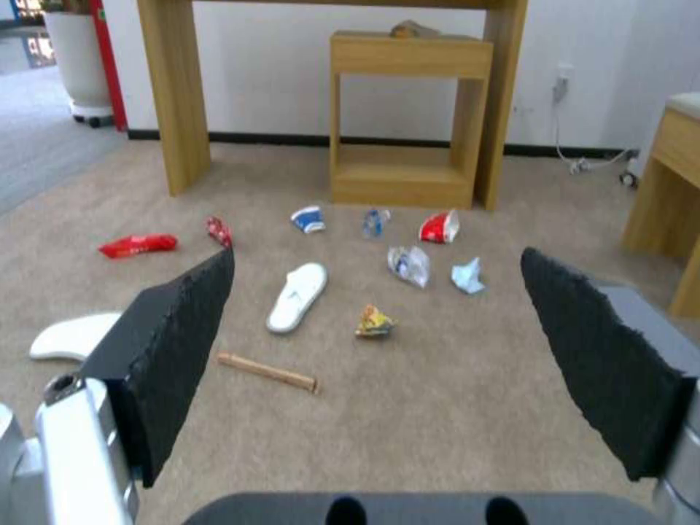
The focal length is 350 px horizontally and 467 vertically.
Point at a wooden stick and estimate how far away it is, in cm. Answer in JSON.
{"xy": [230, 359], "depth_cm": 80.6}
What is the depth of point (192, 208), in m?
1.38
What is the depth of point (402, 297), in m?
1.00
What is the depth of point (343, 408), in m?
0.73
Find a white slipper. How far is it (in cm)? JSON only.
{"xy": [307, 281], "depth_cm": 100.1}
